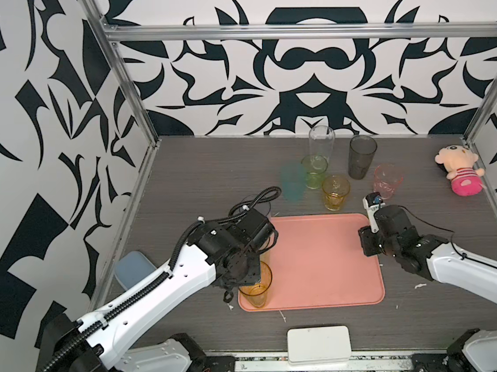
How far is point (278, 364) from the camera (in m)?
0.775
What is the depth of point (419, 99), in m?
1.166
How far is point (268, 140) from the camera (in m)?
1.269
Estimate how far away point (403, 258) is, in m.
0.661
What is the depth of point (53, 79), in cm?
78.1
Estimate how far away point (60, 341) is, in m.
0.397
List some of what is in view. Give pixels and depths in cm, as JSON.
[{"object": "pink glass", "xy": [386, 182], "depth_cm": 110.6}, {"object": "green small glass", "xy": [314, 167], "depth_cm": 113.1}, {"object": "pink plush doll", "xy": [466, 180], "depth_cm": 103.3}, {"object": "dark grey glass", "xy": [361, 154], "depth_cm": 104.8}, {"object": "clear tall glass", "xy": [321, 138], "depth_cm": 110.4}, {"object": "white box", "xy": [311, 344], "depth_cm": 75.2}]
